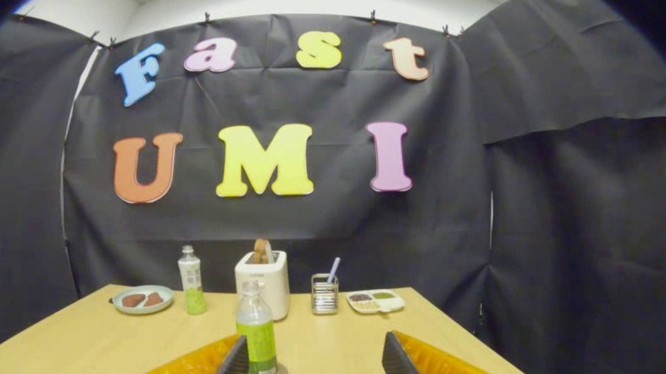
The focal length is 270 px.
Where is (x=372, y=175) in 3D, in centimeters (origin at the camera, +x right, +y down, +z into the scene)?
(14.5, -5.1, 100.4)

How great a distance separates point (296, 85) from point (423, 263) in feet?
3.114

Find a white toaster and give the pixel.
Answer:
(263, 283)

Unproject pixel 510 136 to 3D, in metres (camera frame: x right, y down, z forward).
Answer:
(0.696, -0.261, 0.896)

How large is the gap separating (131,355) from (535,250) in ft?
4.190

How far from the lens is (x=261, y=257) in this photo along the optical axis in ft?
2.385

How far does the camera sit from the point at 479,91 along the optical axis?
102.5 centimetres

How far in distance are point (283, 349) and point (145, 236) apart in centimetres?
77.2

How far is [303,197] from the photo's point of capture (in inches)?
38.63

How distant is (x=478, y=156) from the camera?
1030 millimetres

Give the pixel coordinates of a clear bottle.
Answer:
(258,332)

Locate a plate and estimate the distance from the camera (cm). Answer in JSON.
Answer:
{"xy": [144, 299], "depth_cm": 63.8}

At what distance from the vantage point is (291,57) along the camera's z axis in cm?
102.2

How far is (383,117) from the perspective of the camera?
1040mm

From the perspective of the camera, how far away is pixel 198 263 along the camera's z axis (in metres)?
0.657

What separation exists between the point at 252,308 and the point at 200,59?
3.773 ft

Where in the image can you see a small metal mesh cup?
(324,294)

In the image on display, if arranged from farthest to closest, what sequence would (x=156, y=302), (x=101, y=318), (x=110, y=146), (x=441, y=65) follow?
(x=441, y=65) > (x=110, y=146) > (x=156, y=302) > (x=101, y=318)

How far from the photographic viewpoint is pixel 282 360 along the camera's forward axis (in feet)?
1.395

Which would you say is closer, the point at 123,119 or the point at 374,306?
the point at 374,306

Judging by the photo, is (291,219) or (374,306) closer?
(374,306)

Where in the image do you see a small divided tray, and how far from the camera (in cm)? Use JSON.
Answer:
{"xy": [376, 301], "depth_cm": 73.1}
